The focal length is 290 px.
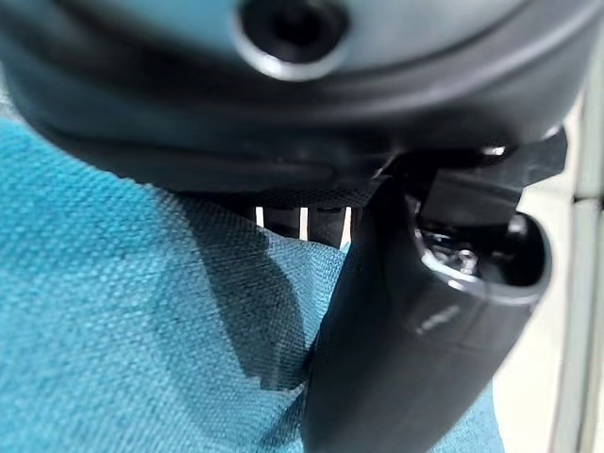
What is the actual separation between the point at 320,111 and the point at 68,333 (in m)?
0.08

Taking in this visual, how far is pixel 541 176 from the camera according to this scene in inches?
2.92

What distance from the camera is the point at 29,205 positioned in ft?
0.23

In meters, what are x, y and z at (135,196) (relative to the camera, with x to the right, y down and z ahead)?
(-0.050, -0.011, 0.079)

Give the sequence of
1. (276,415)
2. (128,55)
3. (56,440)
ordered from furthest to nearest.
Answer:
(276,415) > (56,440) > (128,55)

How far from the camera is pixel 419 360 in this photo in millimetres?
69

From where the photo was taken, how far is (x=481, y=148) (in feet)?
0.21

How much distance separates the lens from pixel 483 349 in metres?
0.06

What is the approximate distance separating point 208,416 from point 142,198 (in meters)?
0.07

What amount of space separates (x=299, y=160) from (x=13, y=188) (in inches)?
2.71

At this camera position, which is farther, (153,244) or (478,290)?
(153,244)

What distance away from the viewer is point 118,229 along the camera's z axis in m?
0.08

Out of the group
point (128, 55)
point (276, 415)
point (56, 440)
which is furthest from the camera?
point (276, 415)

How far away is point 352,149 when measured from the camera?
6.0cm

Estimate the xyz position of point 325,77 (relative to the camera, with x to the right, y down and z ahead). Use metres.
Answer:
(0.002, -0.028, 0.051)

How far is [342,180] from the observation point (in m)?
0.07

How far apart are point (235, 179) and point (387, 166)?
0.04m

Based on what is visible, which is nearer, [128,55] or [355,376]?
[128,55]

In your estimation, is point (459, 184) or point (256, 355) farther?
point (256, 355)

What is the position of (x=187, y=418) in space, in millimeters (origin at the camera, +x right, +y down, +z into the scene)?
(-37, 52, 83)

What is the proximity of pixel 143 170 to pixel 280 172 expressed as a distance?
32 mm

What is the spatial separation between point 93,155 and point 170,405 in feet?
0.23

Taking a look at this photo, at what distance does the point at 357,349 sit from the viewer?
7.8 centimetres
